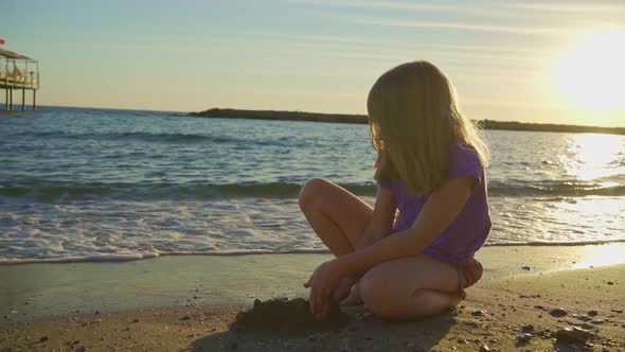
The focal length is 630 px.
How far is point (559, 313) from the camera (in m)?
2.850
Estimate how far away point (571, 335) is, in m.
2.404
